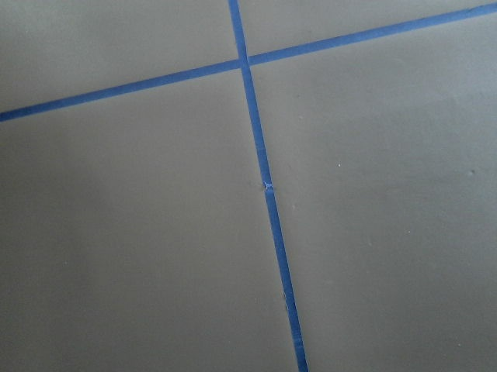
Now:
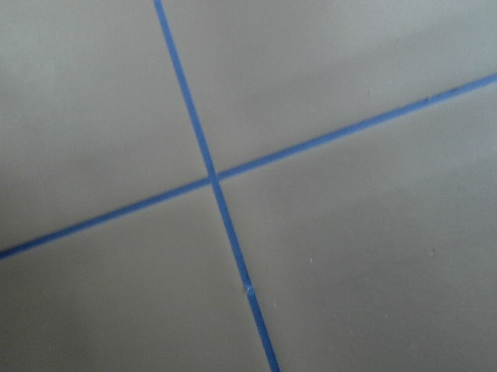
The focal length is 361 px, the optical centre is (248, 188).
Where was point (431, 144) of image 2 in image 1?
[494, 55]
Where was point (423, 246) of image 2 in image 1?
[463, 165]
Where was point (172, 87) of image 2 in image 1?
out of view
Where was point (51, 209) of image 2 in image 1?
[58, 74]
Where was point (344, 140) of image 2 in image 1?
[398, 37]
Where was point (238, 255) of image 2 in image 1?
[261, 150]
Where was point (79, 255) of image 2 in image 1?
[86, 128]
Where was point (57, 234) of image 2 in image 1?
[63, 102]
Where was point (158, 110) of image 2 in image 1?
out of view
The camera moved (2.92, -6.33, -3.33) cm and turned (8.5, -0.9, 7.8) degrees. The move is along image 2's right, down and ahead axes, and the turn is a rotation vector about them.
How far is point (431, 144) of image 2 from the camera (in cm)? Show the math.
In image 1: (494, 55)
Lens distortion: small
With the camera's turn undone = (494, 55) rotated by (-8.5, 0.9, -7.8) degrees = (474, 81)
Shift in y = 81 - 144 = -63 px
Pixels from centre = 81 - 188 = -107 px
Depth = (focal length · move down - pixels from centre · move ahead) / shift = (361 · (-6.33) - (-107) · (-3.33)) / (-63) = (-2285.13 - 356.31) / (-63) = -2641.44 / (-63) = 41.9 cm
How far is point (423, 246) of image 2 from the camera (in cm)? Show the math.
In image 1: (463, 165)
Lens distortion: small
With the camera's turn undone = (463, 165) rotated by (-8.5, 0.9, -7.8) degrees = (468, 189)
Shift in y = 189 - 246 = -57 px
Pixels from centre = 189 - 188 = 1 px
Depth = (focal length · move down - pixels from centre · move ahead) / shift = (361 · (-6.33) - 1 · (-3.33)) / (-57) = (-2285.13 - (-3.33)) / (-57) = -2281.8 / (-57) = 40.0 cm
